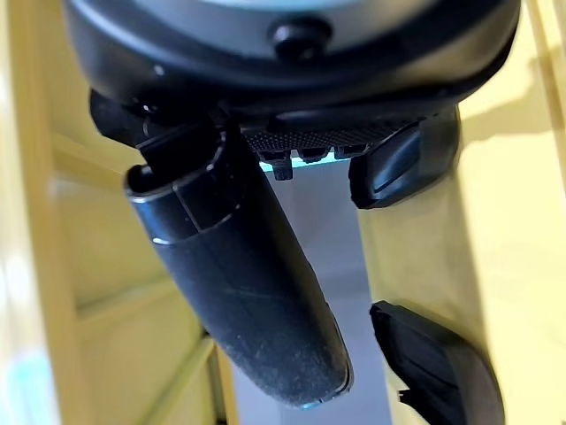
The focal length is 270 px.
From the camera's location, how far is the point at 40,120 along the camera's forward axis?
179 mm

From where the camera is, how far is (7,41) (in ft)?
0.551

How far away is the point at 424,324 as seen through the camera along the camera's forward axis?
35.5 centimetres

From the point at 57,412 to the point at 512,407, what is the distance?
36.8 cm

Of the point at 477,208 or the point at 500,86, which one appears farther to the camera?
the point at 477,208

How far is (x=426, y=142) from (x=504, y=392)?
25.1 cm

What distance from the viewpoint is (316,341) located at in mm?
77

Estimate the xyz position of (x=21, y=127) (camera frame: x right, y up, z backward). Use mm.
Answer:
(-165, 60, -169)

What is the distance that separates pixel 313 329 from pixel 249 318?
2.0 centimetres

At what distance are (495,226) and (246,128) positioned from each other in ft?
0.884

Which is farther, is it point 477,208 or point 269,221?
point 477,208

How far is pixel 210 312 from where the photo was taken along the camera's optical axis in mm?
67

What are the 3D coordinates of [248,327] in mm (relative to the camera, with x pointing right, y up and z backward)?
(-9, -27, -69)

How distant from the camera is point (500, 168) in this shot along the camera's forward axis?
22.7 cm

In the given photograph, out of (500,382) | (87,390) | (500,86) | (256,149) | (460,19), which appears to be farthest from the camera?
(500,382)

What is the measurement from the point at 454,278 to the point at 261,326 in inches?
12.40

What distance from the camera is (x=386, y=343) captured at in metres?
0.471

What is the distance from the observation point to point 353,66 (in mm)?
46

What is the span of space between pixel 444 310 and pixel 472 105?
0.771 ft

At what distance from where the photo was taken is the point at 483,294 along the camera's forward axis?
0.870ft

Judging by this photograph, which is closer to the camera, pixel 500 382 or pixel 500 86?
pixel 500 86

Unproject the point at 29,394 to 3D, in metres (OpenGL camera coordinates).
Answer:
(-0.158, -0.108, -0.164)

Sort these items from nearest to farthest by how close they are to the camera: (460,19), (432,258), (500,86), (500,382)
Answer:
(460,19), (500,86), (500,382), (432,258)
